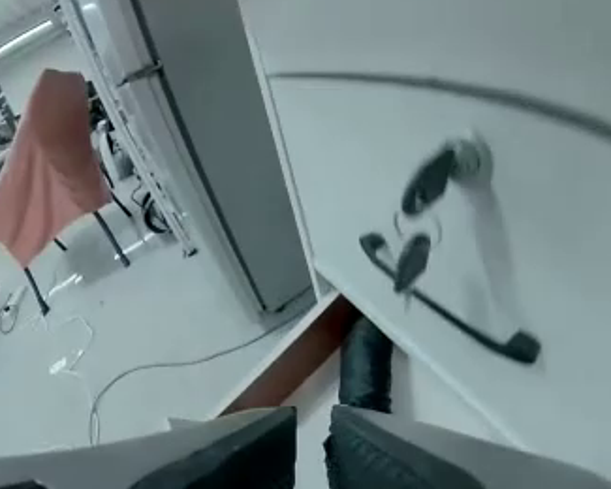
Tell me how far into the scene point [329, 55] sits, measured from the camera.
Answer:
0.134 m
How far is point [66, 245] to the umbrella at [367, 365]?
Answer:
2.153 m
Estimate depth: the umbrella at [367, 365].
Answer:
0.308 m
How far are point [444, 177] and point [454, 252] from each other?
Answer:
0.055 m
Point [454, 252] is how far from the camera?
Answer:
0.131 m
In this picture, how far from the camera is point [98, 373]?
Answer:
0.809 m
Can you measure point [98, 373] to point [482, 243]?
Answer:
1.149 m
